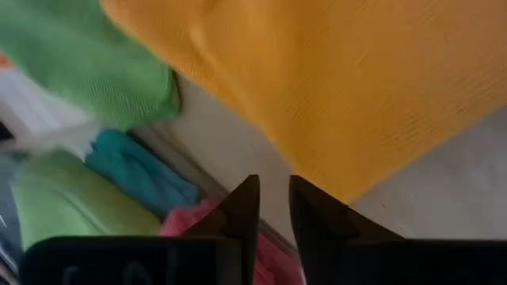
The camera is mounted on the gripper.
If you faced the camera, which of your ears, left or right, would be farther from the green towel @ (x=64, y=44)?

Left.

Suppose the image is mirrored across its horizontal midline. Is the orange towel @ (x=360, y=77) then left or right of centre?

Right.

